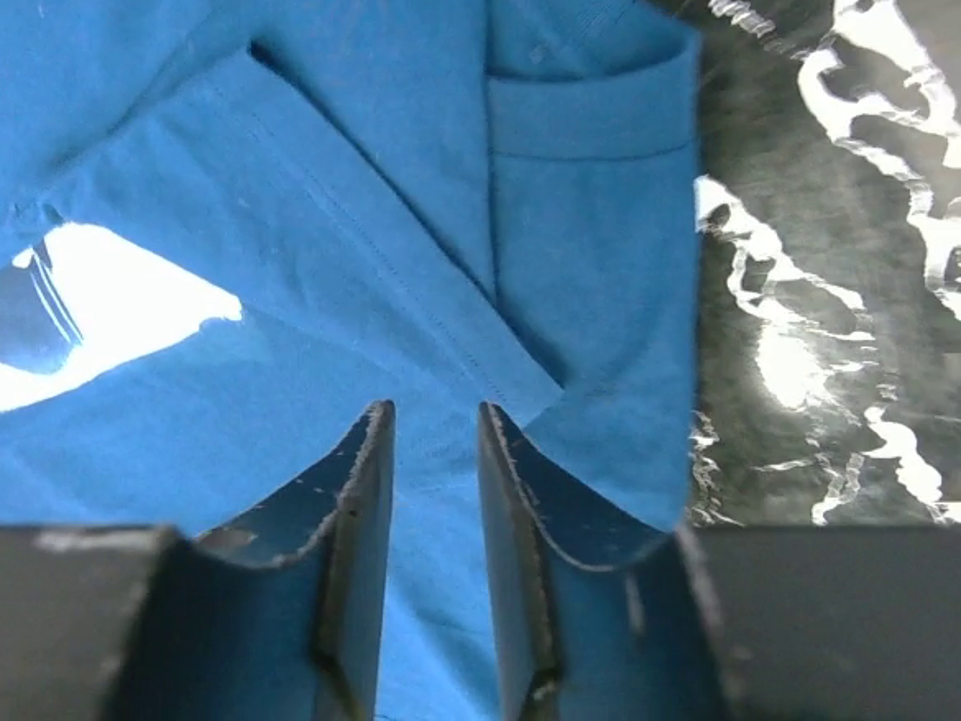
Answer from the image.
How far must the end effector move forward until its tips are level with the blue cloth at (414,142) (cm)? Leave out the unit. 10.4
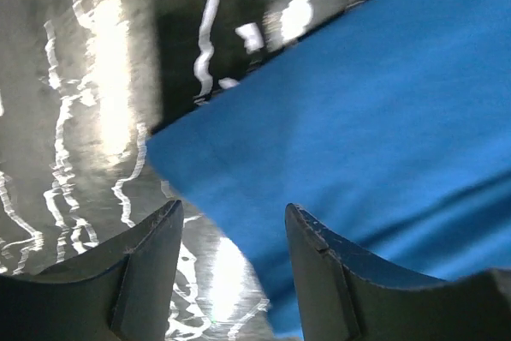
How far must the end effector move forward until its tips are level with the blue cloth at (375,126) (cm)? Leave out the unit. 3.6
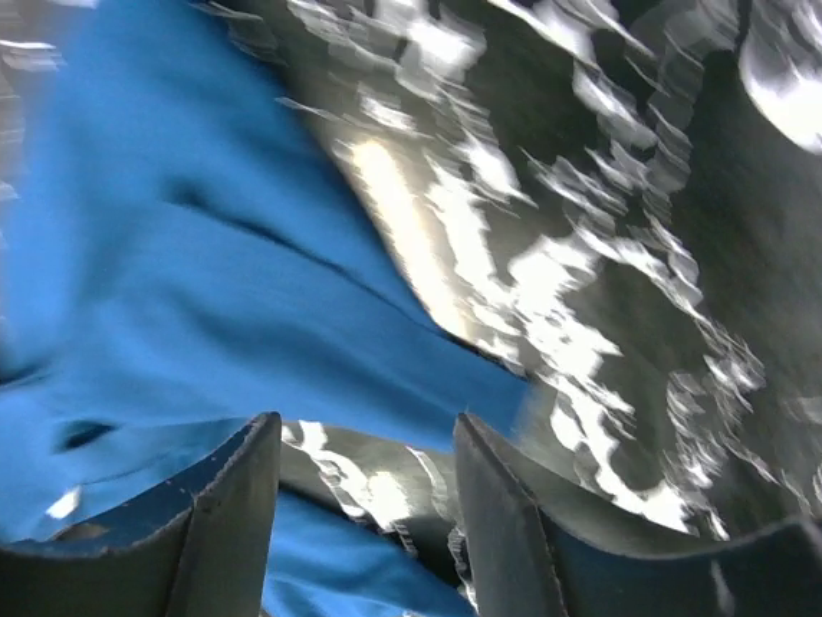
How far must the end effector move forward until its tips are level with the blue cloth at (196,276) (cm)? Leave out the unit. 7.9
